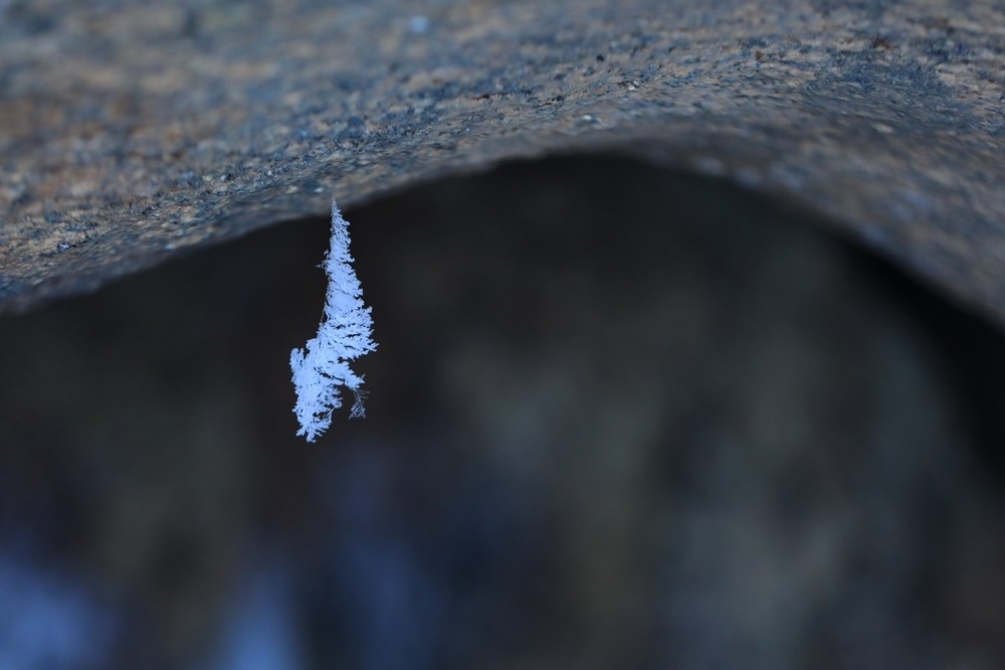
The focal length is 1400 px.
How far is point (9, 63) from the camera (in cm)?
14.6
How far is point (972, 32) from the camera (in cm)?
17.0
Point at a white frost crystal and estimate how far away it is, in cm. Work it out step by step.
Location: (334, 340)
Edge pixels: (312, 441), (334, 201)
Size in the image = sqrt((334 - 312)^2 + (441 - 201)^2) = 241 px
Actual size: about 3.5 cm
Distance from the camera = focal length * actual size / size in the image = 1400 * 3.5 / 241 = 20.3 cm
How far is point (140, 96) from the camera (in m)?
0.154
